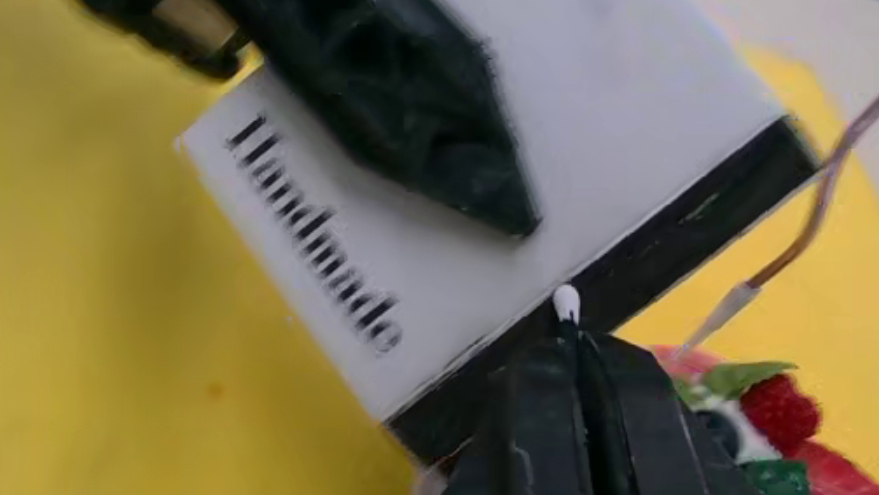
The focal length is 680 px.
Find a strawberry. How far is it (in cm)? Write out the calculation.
Position in the image: (785, 415)
Edges: (755, 383), (807, 438)
Span in the image = √((807 − 755)² + (438 − 383)²) = 76 px
Physical span ≈ 1.7 cm
Depth = focal length × physical span / span in the image = 680 × 1.7 / 76 = 15.2 cm
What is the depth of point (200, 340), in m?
0.195
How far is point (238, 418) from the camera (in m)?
0.187
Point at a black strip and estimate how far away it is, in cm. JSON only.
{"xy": [719, 209], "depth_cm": 10.6}
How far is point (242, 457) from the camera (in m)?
0.182
